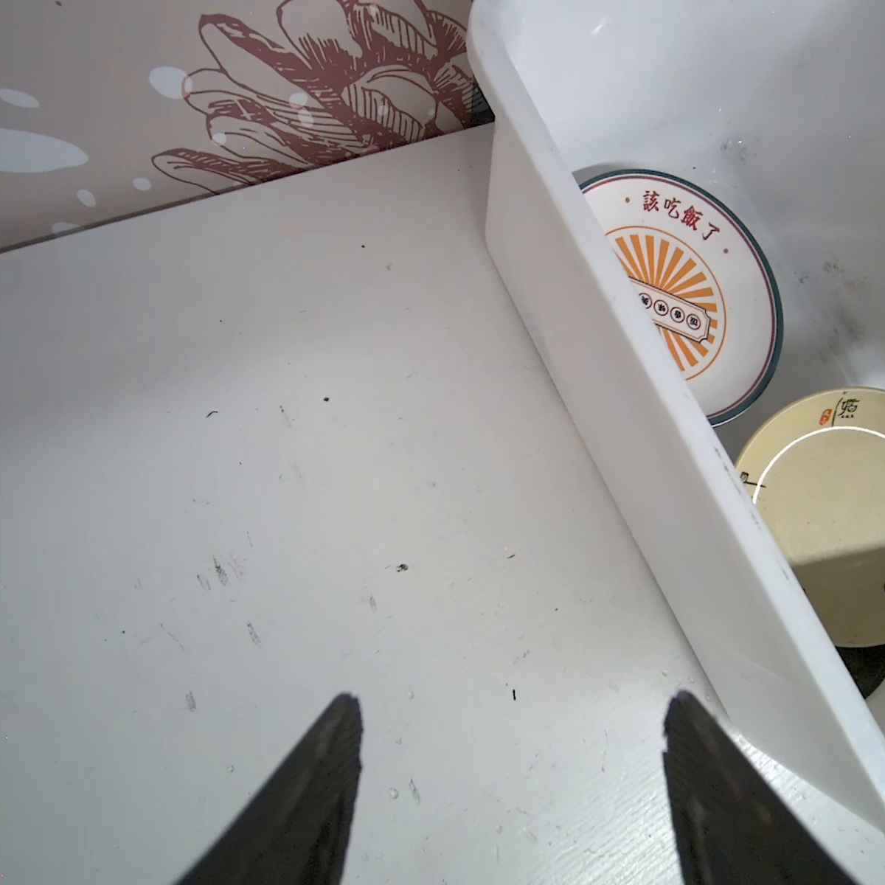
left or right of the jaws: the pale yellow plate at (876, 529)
The lateral correction needed for the pale yellow plate at (876, 529) is to the right.
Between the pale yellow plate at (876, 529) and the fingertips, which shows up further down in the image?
The fingertips are further down in the image.
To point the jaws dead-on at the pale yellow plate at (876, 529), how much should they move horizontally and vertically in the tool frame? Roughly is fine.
To line the gripper up with the pale yellow plate at (876, 529) in its own frame, it should move 9 inches right and 4 inches down.
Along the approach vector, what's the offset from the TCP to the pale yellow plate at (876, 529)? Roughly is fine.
Counting only the direction the gripper points, the pale yellow plate at (876, 529) is ahead of the jaw tips by 8 inches.
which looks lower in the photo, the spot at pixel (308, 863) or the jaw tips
In the photo, the spot at pixel (308, 863) appears lower than the jaw tips.
